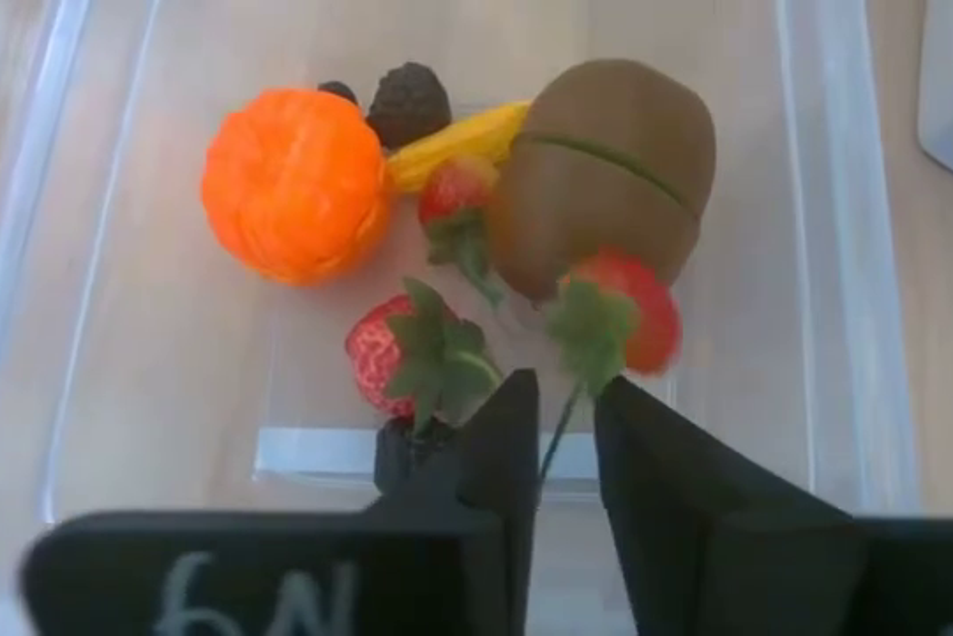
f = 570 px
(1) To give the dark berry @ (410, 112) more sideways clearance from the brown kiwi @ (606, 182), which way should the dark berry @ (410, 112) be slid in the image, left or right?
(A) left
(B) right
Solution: A
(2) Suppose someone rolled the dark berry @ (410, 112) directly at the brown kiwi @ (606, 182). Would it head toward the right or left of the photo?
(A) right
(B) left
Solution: A
